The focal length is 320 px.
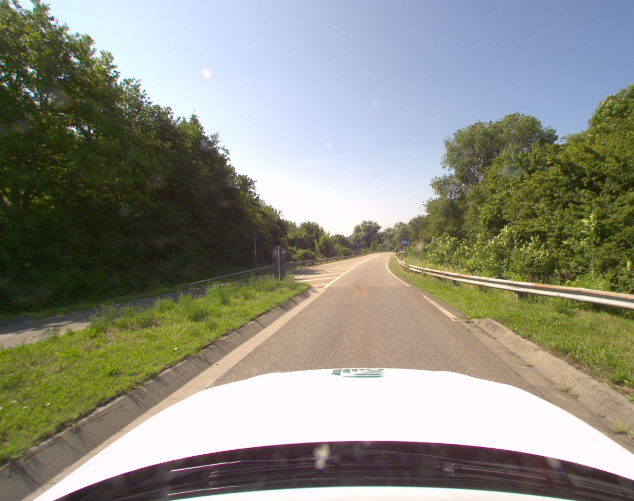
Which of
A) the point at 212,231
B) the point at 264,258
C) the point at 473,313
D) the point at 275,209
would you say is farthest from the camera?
the point at 275,209

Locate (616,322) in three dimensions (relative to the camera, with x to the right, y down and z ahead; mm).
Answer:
(5888, 1409, 5609)

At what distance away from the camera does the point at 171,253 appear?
2410 centimetres

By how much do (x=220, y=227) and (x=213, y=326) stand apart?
24.8m

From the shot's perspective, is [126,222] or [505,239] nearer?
[505,239]

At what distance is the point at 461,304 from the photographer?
7734 mm

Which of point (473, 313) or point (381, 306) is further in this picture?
point (381, 306)

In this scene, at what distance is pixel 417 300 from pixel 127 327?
7.18m

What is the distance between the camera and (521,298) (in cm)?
879

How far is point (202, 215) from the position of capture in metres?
26.0

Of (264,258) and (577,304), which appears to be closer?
(577,304)

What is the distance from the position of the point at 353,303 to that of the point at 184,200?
821 inches

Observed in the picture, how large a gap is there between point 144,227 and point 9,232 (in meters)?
7.02

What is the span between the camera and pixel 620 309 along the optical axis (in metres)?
6.55

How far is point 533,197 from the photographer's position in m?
15.7

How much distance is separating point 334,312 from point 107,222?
18288mm

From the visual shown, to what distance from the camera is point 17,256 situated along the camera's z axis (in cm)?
1512

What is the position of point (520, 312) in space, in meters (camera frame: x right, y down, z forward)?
(4.40, 1.33, 6.42)

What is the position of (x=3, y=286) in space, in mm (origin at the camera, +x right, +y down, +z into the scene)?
(-11491, 1320, 13340)

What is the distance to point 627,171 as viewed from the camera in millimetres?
11065

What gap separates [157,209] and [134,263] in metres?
3.59

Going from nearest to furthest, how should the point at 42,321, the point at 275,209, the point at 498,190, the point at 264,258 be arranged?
the point at 42,321 → the point at 498,190 → the point at 264,258 → the point at 275,209

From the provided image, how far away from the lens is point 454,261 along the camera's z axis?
2172 cm
